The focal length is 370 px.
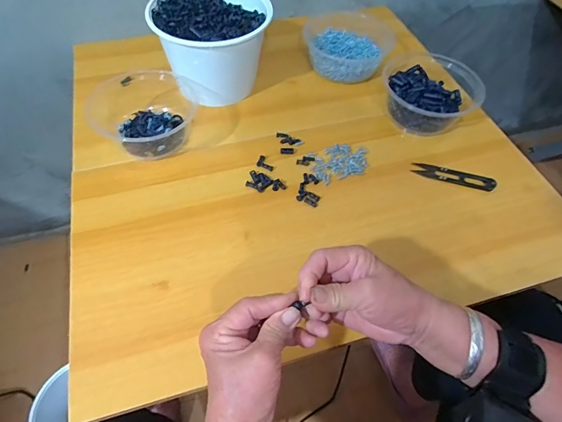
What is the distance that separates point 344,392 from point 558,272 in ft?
1.570

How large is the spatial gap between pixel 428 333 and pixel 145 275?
0.274m

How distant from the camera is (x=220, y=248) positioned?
410 mm

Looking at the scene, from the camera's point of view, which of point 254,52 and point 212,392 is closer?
point 212,392

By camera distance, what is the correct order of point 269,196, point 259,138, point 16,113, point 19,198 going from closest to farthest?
point 269,196 → point 259,138 → point 16,113 → point 19,198

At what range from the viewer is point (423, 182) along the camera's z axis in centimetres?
46.7

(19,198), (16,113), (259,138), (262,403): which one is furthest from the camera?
(19,198)

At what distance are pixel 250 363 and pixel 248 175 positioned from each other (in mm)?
255

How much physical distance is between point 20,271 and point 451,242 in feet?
3.083

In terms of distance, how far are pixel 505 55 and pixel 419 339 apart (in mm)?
803

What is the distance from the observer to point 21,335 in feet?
2.633

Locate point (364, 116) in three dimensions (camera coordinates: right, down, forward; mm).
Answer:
(120, -137, 537)

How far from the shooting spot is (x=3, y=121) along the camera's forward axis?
666mm

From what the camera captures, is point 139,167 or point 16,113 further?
point 16,113

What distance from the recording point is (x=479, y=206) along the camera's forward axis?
45.3 cm

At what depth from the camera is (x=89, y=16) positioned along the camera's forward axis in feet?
1.819

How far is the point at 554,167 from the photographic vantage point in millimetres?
1002

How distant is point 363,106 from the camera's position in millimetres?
547

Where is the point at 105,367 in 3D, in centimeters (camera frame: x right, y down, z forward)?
(-16.0, 14.2, 33.2)

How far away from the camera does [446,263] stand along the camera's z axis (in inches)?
16.22

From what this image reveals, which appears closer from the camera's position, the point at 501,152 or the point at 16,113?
the point at 501,152

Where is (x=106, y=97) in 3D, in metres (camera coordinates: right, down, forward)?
(-0.256, -0.166, 0.535)

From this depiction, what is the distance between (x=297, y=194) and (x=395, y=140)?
0.170 m
